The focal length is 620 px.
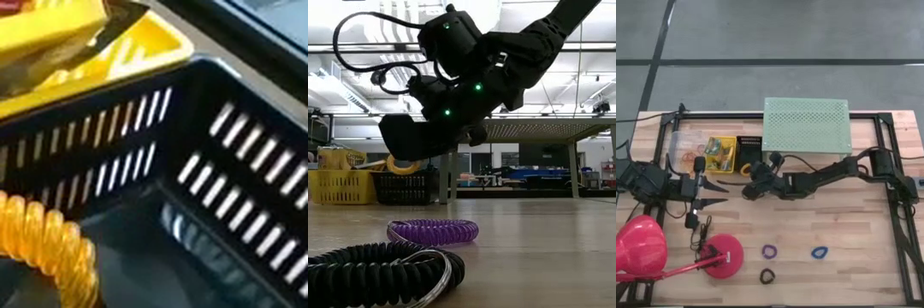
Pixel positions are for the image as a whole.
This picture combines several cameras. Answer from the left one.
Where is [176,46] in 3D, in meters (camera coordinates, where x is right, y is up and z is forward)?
(0.007, 0.038, 0.232)

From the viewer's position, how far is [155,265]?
226mm

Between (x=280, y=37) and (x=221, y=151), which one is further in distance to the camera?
(x=280, y=37)

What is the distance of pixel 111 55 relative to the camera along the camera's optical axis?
0.23m

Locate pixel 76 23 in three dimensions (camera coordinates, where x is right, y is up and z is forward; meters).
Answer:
(-0.023, 0.039, 0.187)

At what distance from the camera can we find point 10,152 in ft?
0.58

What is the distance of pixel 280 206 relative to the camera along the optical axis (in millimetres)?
230

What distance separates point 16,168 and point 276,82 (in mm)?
206

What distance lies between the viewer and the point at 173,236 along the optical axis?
239 millimetres

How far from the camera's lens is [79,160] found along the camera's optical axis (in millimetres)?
208

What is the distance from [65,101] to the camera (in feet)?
0.61

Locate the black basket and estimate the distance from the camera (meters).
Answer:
(257, 225), 0.236 meters

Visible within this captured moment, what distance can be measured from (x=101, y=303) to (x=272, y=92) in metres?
0.27

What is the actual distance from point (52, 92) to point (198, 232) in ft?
0.30

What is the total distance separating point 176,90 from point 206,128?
0.068 feet

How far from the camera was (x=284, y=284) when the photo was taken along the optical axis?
23.3 centimetres
